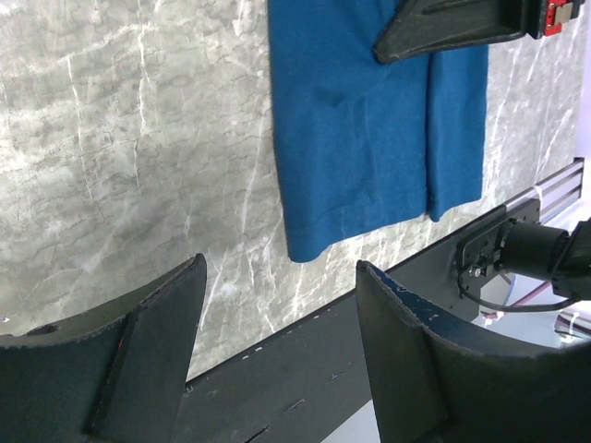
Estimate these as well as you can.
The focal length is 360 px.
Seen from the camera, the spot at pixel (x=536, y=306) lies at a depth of 39.5 centimetres.
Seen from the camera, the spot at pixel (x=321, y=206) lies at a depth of 25.5 centimetres.
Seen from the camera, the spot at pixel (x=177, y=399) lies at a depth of 11.6 centimetres.
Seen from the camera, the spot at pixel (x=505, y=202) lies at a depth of 45.0 centimetres.
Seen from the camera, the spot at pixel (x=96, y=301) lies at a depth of 18.4 centimetres.
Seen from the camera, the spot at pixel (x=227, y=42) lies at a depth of 20.1 centimetres.
